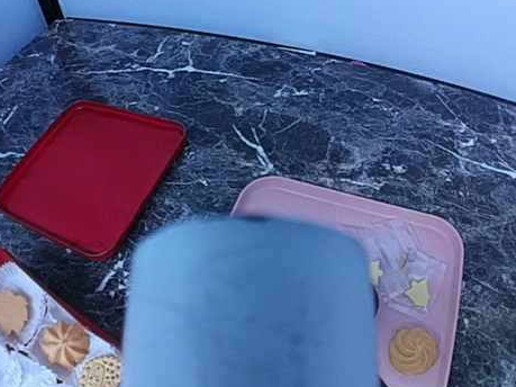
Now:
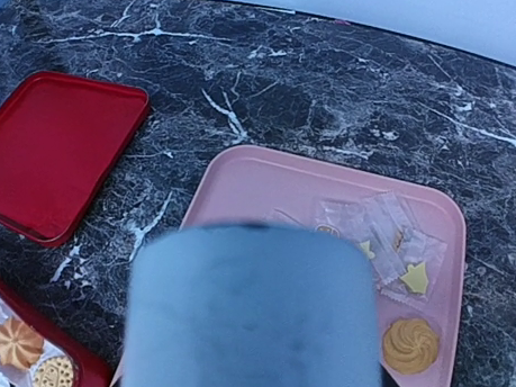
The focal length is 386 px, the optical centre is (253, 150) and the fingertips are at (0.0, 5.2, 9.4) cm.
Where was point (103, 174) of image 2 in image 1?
[146, 198]
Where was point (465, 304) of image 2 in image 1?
[462, 317]
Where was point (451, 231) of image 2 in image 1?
[450, 253]
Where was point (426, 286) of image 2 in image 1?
[427, 300]
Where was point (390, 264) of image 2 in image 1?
[396, 281]
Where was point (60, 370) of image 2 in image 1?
[105, 368]
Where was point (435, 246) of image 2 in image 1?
[436, 266]
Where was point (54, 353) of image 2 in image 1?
[100, 353]
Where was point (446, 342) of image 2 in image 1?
[444, 349]
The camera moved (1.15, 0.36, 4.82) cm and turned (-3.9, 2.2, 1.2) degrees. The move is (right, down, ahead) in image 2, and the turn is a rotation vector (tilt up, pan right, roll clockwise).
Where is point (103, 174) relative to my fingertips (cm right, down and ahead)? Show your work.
Match in image 1: (146, 198)
Lens distortion: too large to triangulate
Depth ≈ 31.9 cm
Right of the camera ≈ -13.1 cm
Down from the camera ≈ 2.1 cm
From the fingertips = (right, down, depth) − fingertips = (-13.1, 2.1, 31.9) − (0.0, 5.2, 9.4) = (-13.1, -3.1, 22.5) cm
Would closing now pinch that exact spot? no
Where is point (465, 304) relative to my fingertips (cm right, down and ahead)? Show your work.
Match in image 1: (462, 317)
Lens distortion: too large to triangulate
Depth ≈ 25.1 cm
Right of the camera ≈ 16.4 cm
Down from the camera ≈ 11.9 cm
From the fingertips = (right, down, depth) − fingertips = (16.4, 11.9, 25.1) − (0.0, 5.2, 9.4) = (16.4, 6.7, 15.7) cm
Would closing now pinch that exact spot? no
